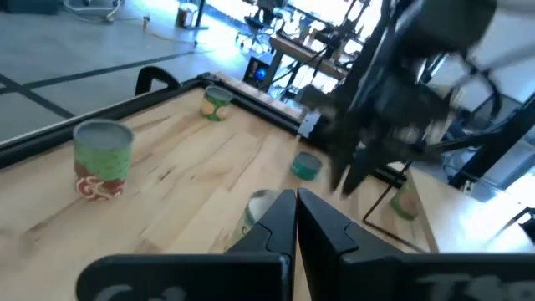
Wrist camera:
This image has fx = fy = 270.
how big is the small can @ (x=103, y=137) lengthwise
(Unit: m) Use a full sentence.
The estimated length of the small can @ (x=103, y=137) is 0.105 m.

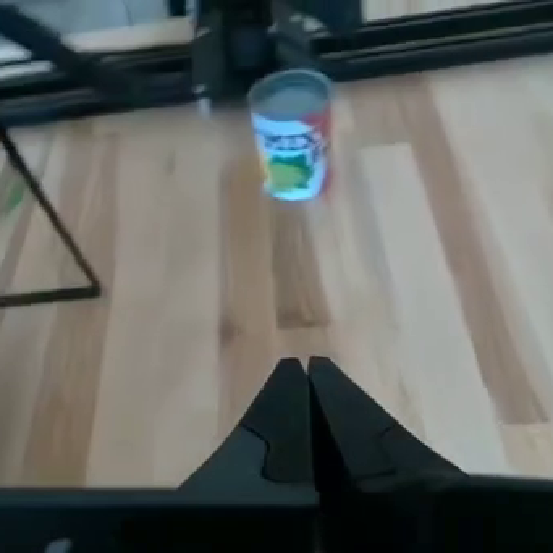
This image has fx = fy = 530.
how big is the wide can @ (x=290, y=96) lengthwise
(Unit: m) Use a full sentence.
The estimated length of the wide can @ (x=290, y=96) is 0.105 m.

